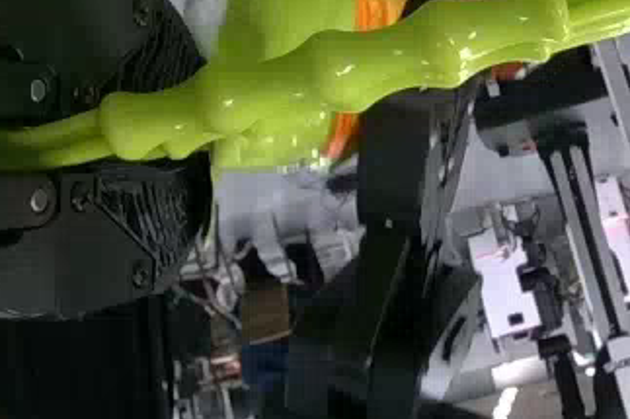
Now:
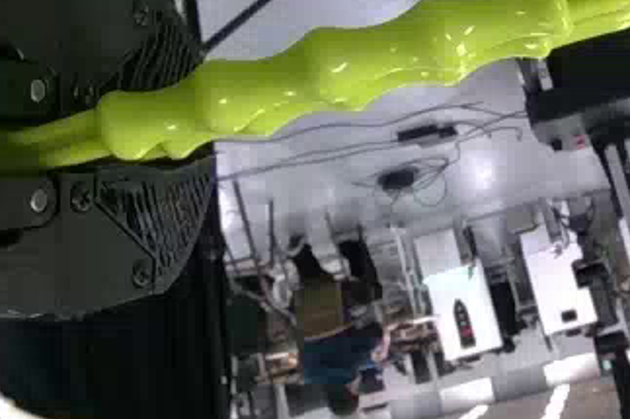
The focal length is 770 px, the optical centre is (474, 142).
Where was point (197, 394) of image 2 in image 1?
[139, 401]
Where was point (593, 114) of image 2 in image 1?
[539, 121]
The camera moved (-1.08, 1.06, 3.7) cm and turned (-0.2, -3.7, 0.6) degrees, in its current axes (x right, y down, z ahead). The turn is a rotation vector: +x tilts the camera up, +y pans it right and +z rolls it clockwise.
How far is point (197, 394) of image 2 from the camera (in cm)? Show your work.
Same point in image 1: (139, 401)
Lens distortion: small
Without the rotation = (139, 401) rotated by (0.2, 3.7, -0.6) degrees = (200, 395)
Parallax in x = 200 - 197 = 3 px, too small to triangulate
Estimated depth ≈ 105.7 cm
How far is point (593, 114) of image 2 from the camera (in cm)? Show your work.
Same point in image 1: (539, 121)
Lens distortion: small
Without the rotation = (539, 121) rotated by (0.2, 3.7, -0.6) degrees = (589, 117)
Parallax in x = 589 - 593 = -4 px, too small to triangulate
Estimated depth ≈ 262.9 cm
